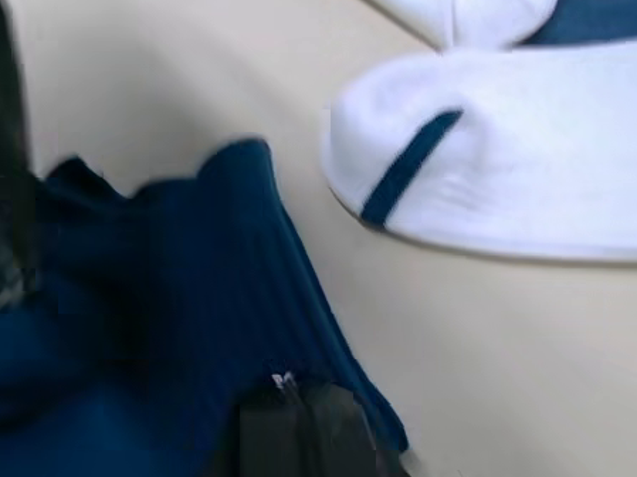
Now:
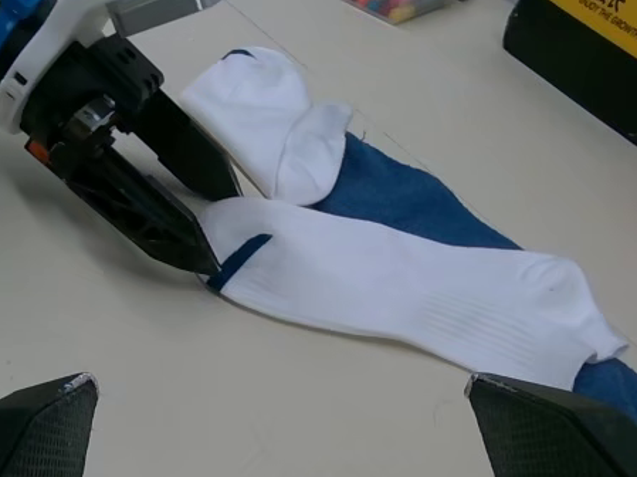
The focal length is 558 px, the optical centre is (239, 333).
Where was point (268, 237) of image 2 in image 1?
[456, 116]
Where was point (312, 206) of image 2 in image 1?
[525, 42]
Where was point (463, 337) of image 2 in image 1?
out of view
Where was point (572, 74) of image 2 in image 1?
out of view
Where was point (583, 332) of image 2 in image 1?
out of view
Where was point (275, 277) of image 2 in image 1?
[478, 182]
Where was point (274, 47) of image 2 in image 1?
out of view
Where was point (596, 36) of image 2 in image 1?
out of view
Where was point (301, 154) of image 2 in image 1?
out of view
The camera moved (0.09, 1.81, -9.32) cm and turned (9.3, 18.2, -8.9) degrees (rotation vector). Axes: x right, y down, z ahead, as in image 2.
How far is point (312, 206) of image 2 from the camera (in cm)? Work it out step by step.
Match in image 1: (525, 42)
Lens distortion: small
Corrected for the turn = (525, 42) rotated by (-9.3, -18.2, 8.9) degrees = (345, 199)
Disparity in x = 345 − 312 = 33 px
Pixels from centre = 345 − 239 = 106 px
Depth = (focal length × move right − pixels from centre × move ahead) ÷ disparity = (558 × 0.09 − 106 × (-9.32)) ÷ 33 = (50.22 − (-987.92)) ÷ 33 = 1038.14 ÷ 33 = 31.5 cm
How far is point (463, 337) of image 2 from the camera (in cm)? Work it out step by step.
Match in image 1: out of view, so can't triangulate
Estimated depth ≈ 26.9 cm
